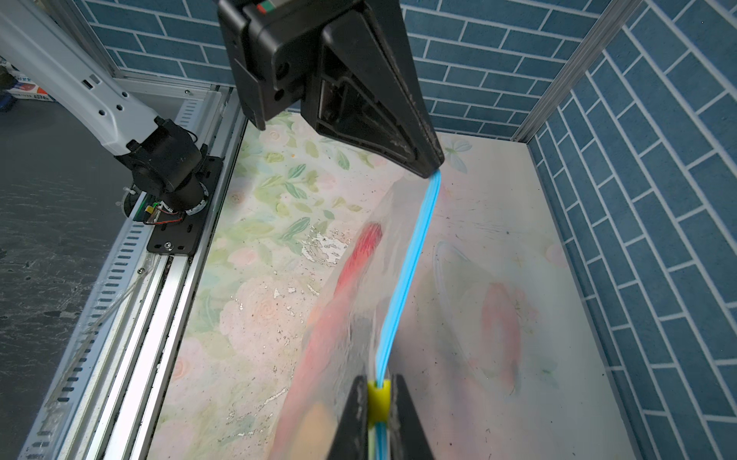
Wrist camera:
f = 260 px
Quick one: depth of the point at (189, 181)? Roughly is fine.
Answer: ~16 inches
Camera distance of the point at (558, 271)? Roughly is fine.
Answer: ~21 inches
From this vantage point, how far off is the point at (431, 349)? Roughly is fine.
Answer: ~17 inches
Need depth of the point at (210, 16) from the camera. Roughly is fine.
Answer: ~20 inches
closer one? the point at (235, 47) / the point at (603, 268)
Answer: The point at (235, 47)
